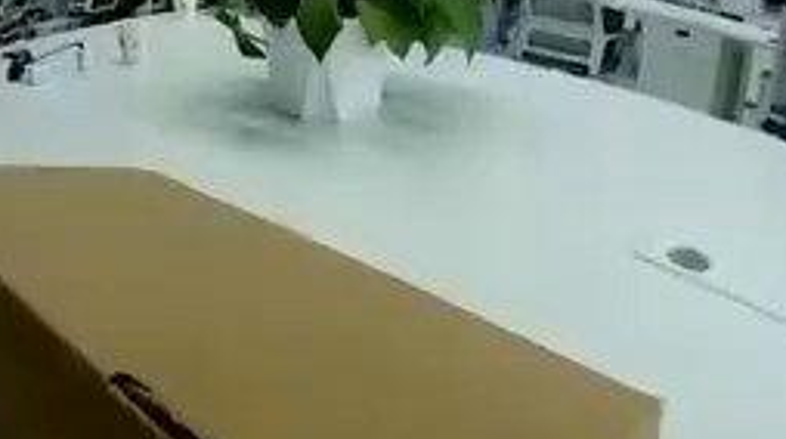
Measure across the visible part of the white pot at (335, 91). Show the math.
True span ≈ 13.7 cm
Edge pixels: (270, 71), (385, 71)
Span in the image = 385 − 270 = 115 px
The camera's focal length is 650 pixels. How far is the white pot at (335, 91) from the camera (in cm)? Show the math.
Distance = focal length × true span / span in the image = 650 × 13.7 / 115 = 77.4 cm
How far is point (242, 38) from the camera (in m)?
0.814
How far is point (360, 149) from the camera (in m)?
0.671
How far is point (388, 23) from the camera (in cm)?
63.2
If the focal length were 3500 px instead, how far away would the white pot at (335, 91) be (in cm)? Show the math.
Distance = focal length × true span / span in the image = 3500 × 13.7 / 115 = 417.0 cm
